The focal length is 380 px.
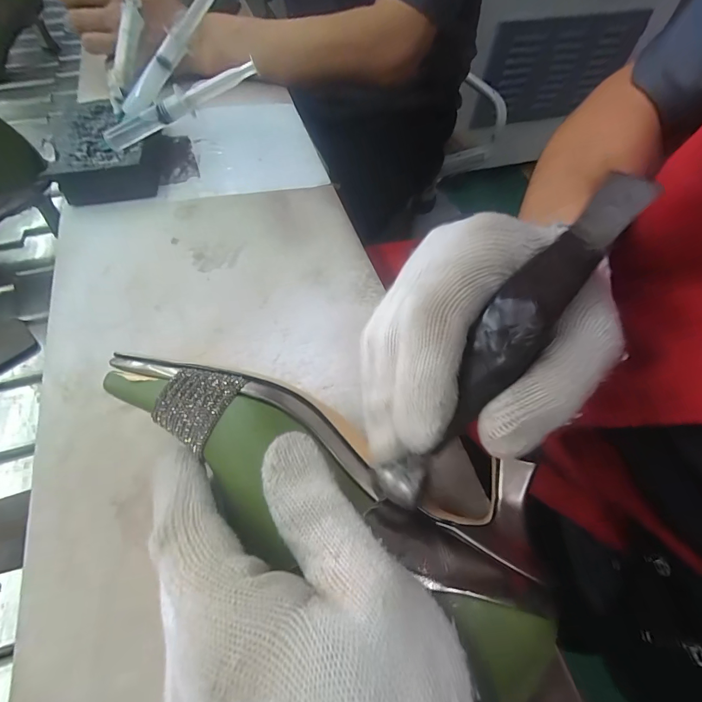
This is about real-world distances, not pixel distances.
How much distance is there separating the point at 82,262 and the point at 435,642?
1.138 ft

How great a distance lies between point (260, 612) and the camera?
0.378ft

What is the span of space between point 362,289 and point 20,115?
0.61 metres

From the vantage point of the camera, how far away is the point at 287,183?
1.241ft

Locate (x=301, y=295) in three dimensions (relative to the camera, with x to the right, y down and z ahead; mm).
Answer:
(-38, -44, 299)

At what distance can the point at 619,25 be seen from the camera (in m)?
1.21

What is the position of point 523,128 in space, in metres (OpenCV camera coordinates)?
(0.646, -0.836, 1.435)

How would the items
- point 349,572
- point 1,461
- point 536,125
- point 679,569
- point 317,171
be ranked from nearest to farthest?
point 349,572 → point 679,569 → point 1,461 → point 317,171 → point 536,125

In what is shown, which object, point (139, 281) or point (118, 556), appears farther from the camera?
point (139, 281)

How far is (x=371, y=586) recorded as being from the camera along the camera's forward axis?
12.4 cm

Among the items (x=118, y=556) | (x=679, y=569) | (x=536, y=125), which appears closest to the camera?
(x=118, y=556)

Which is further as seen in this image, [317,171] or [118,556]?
[317,171]

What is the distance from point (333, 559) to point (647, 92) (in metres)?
0.36

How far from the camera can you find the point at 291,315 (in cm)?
29.0

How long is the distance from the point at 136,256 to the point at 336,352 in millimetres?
190

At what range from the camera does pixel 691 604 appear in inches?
9.53

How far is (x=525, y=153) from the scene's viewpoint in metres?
1.53

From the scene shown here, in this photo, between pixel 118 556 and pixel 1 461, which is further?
pixel 1 461

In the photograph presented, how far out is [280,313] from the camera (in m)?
0.29

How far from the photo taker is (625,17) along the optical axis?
120.3cm

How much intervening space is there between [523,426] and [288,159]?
37.7 cm

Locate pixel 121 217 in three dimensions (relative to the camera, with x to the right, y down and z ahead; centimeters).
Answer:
(-20.6, -12.0, 34.3)

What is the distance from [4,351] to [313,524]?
1.133ft
